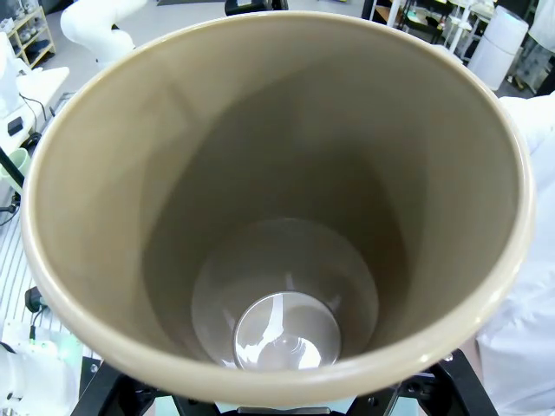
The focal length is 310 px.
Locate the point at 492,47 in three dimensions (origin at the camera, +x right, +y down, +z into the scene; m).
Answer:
(1.953, -1.553, 2.139)

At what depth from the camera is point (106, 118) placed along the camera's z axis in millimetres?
84

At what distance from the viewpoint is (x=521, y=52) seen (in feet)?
8.348

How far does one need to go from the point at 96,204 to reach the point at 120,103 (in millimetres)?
33

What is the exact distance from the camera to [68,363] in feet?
1.538

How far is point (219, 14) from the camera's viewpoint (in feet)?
9.263

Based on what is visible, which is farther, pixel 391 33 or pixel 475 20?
pixel 475 20

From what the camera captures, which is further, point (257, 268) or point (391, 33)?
point (257, 268)

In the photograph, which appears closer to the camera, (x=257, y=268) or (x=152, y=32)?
(x=257, y=268)

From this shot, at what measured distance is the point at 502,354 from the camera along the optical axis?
0.366 meters

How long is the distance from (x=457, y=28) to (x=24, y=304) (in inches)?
136.69

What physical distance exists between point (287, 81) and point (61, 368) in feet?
2.121

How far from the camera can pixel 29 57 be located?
7.064 feet

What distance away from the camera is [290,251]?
5.75 inches

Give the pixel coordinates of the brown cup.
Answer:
(277, 200)

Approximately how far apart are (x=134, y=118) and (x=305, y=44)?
0.063m

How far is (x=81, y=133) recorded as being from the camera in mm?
77

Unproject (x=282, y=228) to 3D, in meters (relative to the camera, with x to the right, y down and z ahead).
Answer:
(0.000, 0.006, 0.146)
